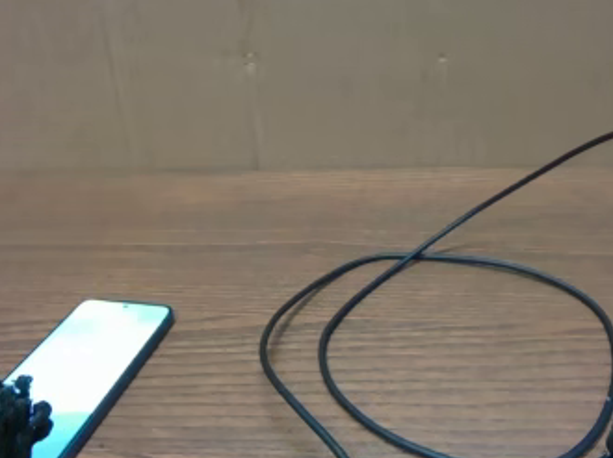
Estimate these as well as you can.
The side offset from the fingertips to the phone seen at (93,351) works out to fifteen centimetres to the left.
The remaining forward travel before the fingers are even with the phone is twenty-four centimetres.
